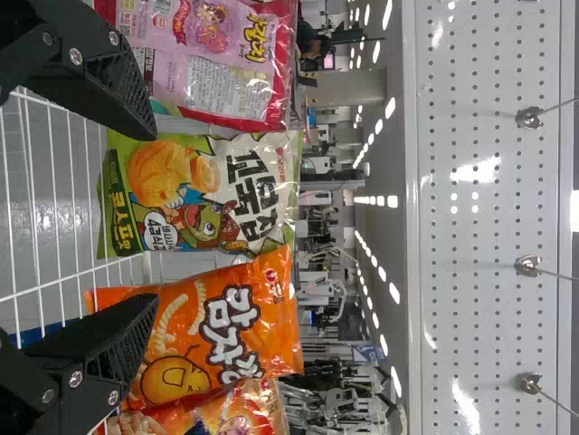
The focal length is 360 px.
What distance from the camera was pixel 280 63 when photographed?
42.2 cm

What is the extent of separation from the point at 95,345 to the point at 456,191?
16.00 inches

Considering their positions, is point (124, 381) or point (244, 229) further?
point (244, 229)

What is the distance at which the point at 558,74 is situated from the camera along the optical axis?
1.322ft

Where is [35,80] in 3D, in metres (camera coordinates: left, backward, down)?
(0.082, -0.112, -0.043)

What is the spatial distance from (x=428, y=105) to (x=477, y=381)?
34.2 cm

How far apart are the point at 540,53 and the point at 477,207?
7.50 inches

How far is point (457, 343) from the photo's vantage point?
43.6cm

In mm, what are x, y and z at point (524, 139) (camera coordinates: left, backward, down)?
(-268, -410, -89)

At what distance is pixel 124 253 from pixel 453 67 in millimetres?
438

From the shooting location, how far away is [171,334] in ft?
1.278

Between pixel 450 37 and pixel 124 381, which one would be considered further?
pixel 450 37

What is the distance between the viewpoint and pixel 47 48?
0.095 metres

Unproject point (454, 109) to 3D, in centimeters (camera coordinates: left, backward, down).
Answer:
(-19.0, -41.8, -12.5)

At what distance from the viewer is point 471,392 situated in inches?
17.25

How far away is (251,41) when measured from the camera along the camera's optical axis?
1.327 ft

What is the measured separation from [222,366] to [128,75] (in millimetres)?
356

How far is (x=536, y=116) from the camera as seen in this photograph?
404 millimetres

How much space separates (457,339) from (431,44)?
1.172 feet

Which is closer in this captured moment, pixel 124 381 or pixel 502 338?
pixel 124 381

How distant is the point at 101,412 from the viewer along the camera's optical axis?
0.116 metres
